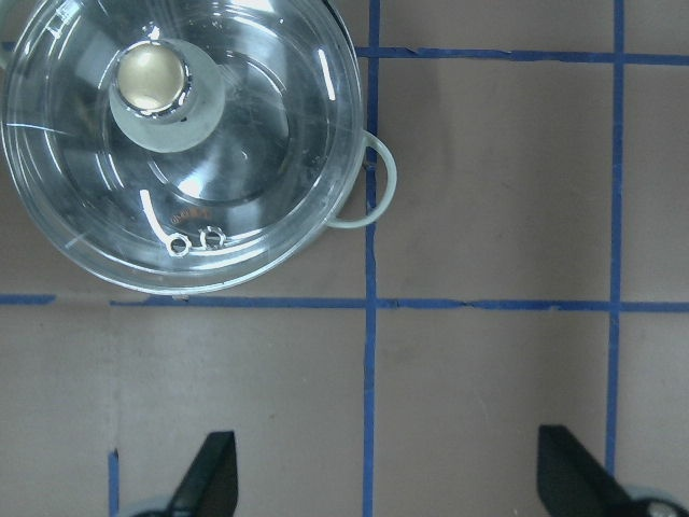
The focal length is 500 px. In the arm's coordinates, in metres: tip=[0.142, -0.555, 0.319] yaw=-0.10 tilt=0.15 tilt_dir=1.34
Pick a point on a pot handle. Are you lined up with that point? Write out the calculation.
Pot handle: pixel (371, 142)
Where the gripper would land: (355, 329)
Offset right in the image ≈ 0.013 m
Offset up in the image ≈ 0.149 m
Image right, in the arm's axes = (cos(yaw), sin(yaw)) = (cos(-0.10), sin(-0.10)) = (0.995, -0.100)
Image up, in the arm's axes = (-sin(yaw), cos(yaw)) = (0.100, 0.995)
Move = offset right · image right + offset up · image up = 0.013 · (0.995, -0.100) + 0.149 · (0.100, 0.995) = (0.028, 0.147) m
Goal = tip + move = (0.142, -0.555) + (0.028, 0.147) = (0.170, -0.408) m
Distance to move = √(0.028² + 0.147²) = 0.150 m
Lined up (within 0.02 m)? 0.150 ≥ 0.02, so no
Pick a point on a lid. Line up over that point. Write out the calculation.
Lid: pixel (183, 135)
Where the gripper would land: (355, 329)
Offset right in the image ≈ -0.106 m
Offset up in the image ≈ 0.140 m
Image right, in the arm's axes = (cos(yaw), sin(yaw)) = (cos(-0.10), sin(-0.10)) = (0.995, -0.100)
Image up, in the arm's axes = (-sin(yaw), cos(yaw)) = (0.100, 0.995)
Move = offset right · image right + offset up · image up = -0.106 · (0.995, -0.100) + 0.140 · (0.100, 0.995) = (-0.091, 0.150) m
Goal = tip + move = (0.142, -0.555) + (-0.091, 0.150) = (0.051, -0.405) m
Distance to move = √((-0.091)² + 0.150²) = 0.175 m
Lined up already (within 0.02 m)? 0.175 ≥ 0.02, so no
